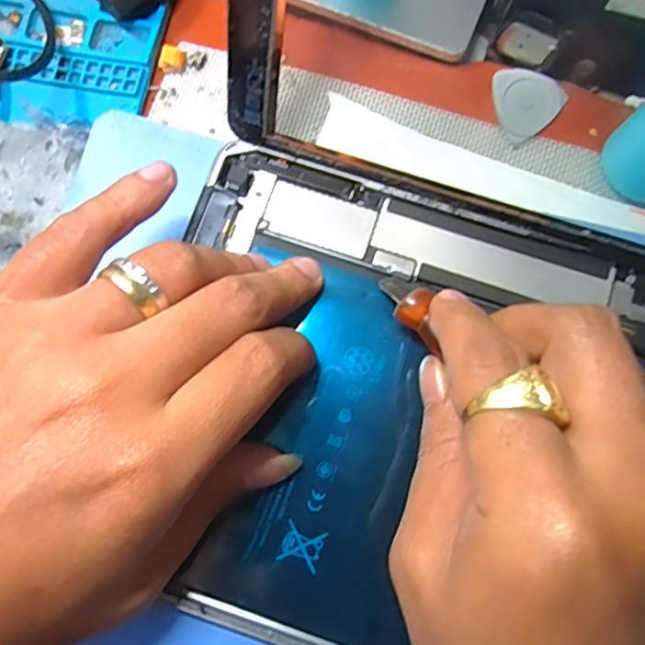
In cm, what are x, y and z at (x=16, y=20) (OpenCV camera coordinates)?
(-13.1, -12.9, 23.4)

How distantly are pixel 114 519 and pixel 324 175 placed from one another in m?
0.145

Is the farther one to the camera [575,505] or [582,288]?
[582,288]

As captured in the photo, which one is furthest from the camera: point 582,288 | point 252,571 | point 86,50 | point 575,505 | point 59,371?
point 86,50

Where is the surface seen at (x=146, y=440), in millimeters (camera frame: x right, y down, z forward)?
(-43, 29, 135)

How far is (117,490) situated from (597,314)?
0.129m

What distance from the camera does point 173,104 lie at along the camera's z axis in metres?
0.235

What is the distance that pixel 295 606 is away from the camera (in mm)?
186

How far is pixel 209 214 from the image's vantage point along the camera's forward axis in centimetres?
21.1

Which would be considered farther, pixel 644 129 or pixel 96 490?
pixel 644 129

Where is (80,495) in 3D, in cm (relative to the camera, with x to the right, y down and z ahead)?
(-5.7, 4.1, 12.9)

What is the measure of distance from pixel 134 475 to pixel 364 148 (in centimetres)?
16.2

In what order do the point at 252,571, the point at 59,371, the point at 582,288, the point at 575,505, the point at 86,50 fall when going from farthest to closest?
the point at 86,50 → the point at 582,288 → the point at 252,571 → the point at 59,371 → the point at 575,505

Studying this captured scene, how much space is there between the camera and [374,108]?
0.233 metres

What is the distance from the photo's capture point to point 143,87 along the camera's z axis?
9.08 inches

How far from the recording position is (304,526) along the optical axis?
0.628 feet

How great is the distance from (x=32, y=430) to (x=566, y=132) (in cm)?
22.4

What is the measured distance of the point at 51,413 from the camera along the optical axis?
0.133m

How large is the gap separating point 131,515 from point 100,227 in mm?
82

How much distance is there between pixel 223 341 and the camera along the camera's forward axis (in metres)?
0.156

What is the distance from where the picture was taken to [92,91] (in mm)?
230

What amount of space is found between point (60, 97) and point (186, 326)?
0.470 feet
